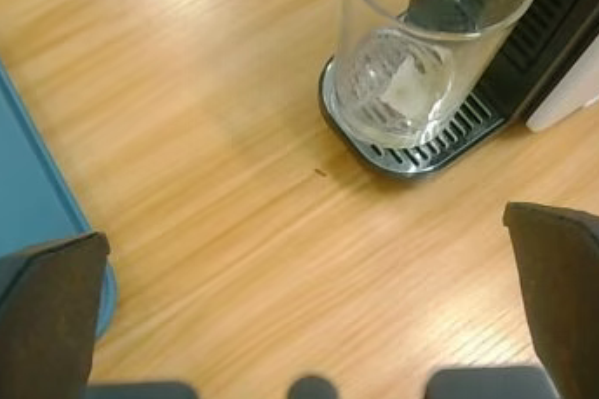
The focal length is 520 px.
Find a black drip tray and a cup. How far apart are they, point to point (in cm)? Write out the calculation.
Black drip tray: at (474, 121), depth ~ 27.0 cm
Cup: at (429, 7), depth ~ 25.9 cm
Difference in the image plane ~ 6.0 cm
Depth difference = 27.0 - 25.9 = 1.1 cm
Total distance = sqrt(difference in the image plane**2 + depth difference**2) = sqrt(6.0**2 + 1.1**2) = 6.1 cm
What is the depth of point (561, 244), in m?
0.10
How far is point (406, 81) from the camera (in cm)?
21.3
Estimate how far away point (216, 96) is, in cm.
29.2
